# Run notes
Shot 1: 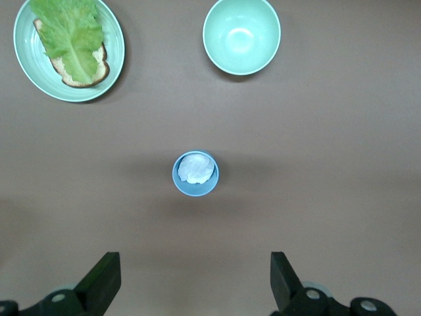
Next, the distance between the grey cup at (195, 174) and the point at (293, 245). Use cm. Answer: 28.5 centimetres
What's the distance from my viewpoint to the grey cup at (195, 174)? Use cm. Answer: 49.7 centimetres
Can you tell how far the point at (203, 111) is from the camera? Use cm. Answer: 51.6 centimetres
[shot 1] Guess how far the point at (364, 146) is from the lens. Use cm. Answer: 53.5 centimetres
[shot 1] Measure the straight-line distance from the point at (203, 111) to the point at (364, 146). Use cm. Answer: 34.9 centimetres
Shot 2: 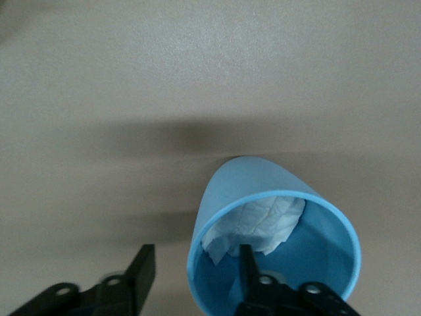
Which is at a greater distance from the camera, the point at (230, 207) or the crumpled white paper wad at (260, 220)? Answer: the crumpled white paper wad at (260, 220)
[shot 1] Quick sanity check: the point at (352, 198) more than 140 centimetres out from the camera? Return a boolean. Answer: false
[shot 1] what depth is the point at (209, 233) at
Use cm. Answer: 56.7 centimetres
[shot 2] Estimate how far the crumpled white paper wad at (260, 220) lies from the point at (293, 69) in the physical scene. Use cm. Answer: 11.4 centimetres
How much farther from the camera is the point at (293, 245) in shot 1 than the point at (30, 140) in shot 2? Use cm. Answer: 37.6 centimetres
